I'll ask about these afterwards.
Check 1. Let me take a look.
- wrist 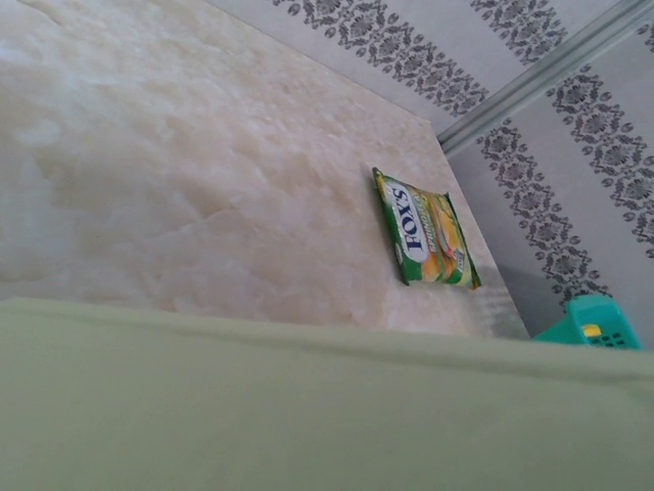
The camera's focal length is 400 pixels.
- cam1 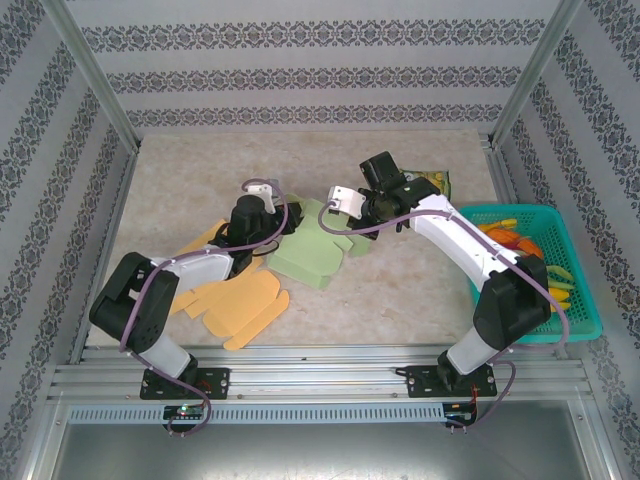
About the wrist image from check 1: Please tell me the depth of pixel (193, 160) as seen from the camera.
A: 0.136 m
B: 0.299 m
B

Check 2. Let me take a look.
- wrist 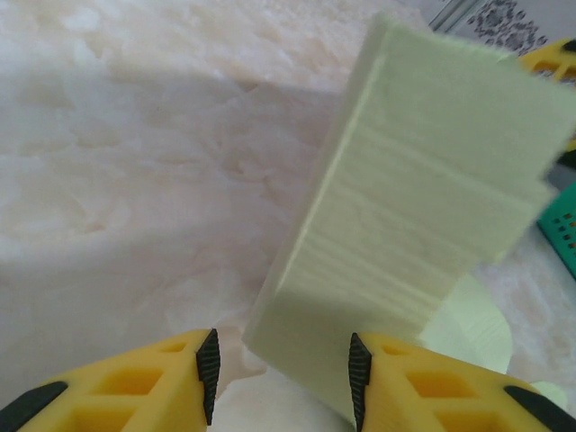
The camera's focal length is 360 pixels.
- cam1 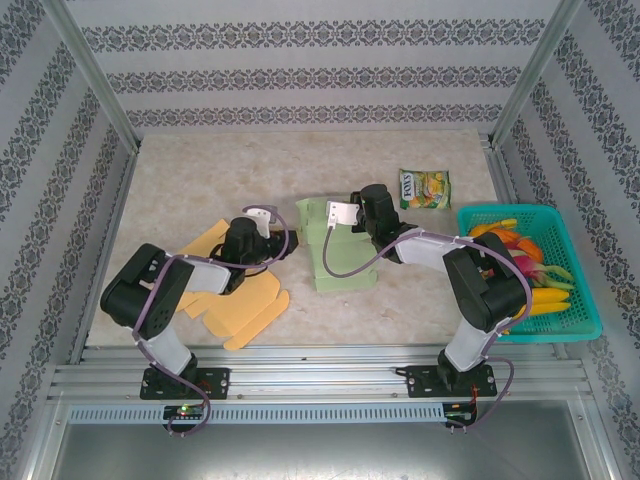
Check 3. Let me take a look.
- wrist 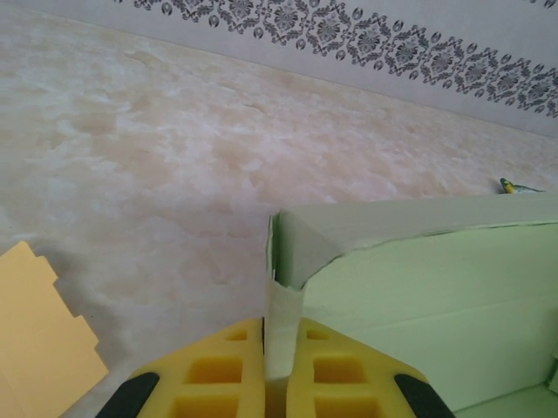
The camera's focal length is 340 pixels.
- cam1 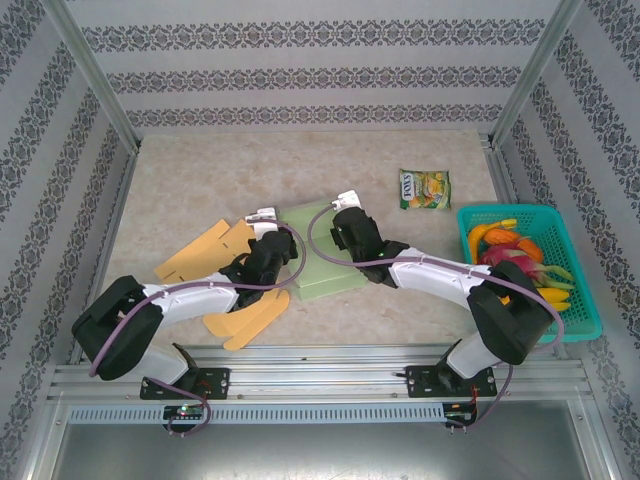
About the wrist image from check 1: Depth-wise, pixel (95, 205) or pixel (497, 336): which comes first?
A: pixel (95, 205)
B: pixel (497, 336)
A

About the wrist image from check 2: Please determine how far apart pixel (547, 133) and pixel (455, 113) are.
0.018 m

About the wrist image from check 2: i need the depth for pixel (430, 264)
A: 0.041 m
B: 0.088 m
B

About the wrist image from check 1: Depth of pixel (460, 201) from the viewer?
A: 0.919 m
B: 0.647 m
B

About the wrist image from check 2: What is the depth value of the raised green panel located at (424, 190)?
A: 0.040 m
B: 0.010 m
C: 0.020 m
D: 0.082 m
D

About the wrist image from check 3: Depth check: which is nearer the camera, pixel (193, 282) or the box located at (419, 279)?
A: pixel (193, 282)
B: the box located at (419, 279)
B

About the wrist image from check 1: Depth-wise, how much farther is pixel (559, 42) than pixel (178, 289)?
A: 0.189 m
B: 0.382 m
B

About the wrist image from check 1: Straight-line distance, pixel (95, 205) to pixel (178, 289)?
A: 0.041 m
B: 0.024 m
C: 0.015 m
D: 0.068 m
D

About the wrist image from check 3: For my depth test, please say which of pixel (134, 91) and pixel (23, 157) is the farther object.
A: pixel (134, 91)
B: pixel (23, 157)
A

